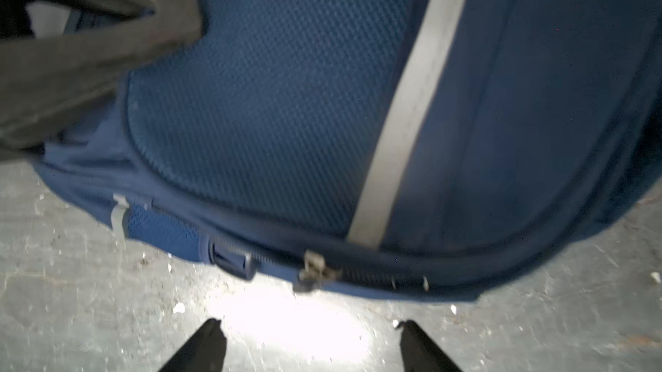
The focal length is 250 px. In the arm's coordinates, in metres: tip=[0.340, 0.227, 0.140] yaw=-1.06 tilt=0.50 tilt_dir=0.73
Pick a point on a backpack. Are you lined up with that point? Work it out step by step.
Backpack: pixel (524, 135)
Going straight down, the gripper lands at: (335, 253)
Offset right in the image ≈ 0.070 m
Offset up in the image ≈ 0.067 m
Image right, in the arm's axes = (cos(yaw), sin(yaw)) = (cos(-1.06), sin(-1.06)) = (0.489, -0.872)
Image up, in the arm's axes = (-sin(yaw), cos(yaw)) = (0.872, 0.489)
Move = offset right × image right + offset up × image up = 0.070 × (0.489, -0.872) + 0.067 × (0.872, 0.489) = (0.093, -0.028) m
Goal = tip + move = (0.340, 0.227) + (0.093, -0.028) = (0.433, 0.199) m
Distance to move = √(0.093² + (-0.028)²) = 0.097 m
Lined up (within 0.02 m)? 0.097 ≥ 0.02, so no
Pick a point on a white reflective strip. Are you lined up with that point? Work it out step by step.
White reflective strip: pixel (413, 95)
Going straight down, the gripper lands at: (335, 253)
Offset right in the image ≈ 0.032 m
Offset up in the image ≈ 0.078 m
Image right, in the arm's axes = (cos(yaw), sin(yaw)) = (cos(-1.06), sin(-1.06)) = (0.489, -0.872)
Image up, in the arm's axes = (-sin(yaw), cos(yaw)) = (0.872, 0.489)
Move = offset right × image right + offset up × image up = 0.032 × (0.489, -0.872) + 0.078 × (0.872, 0.489) = (0.084, 0.010) m
Goal = tip + move = (0.340, 0.227) + (0.084, 0.010) = (0.424, 0.237) m
Distance to move = √(0.084² + 0.010²) = 0.085 m
Lined up (within 0.02 m)? 0.085 ≥ 0.02, so no
